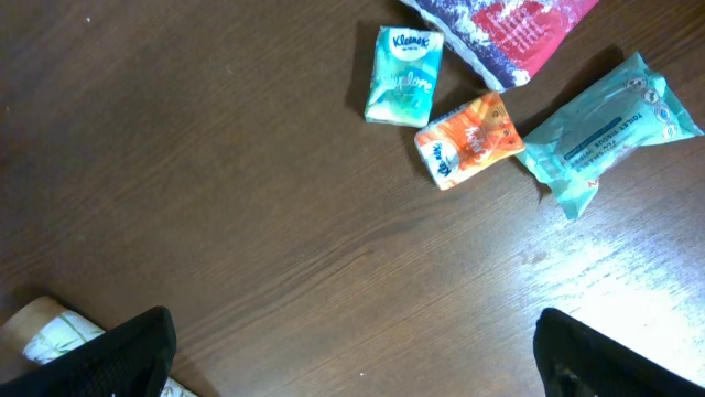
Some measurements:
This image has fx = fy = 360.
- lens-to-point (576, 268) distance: 32.9 cm
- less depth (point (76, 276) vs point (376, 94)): point (376, 94)
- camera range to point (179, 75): 32.7 cm
